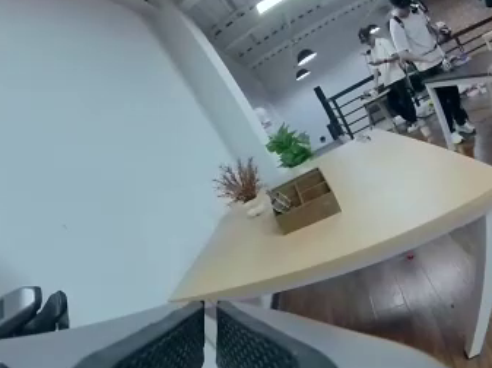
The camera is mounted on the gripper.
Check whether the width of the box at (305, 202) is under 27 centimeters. yes
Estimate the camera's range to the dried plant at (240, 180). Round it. roughly 99 centimeters
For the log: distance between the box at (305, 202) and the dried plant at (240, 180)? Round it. roughly 35 centimeters
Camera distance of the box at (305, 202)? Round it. roughly 71 centimeters
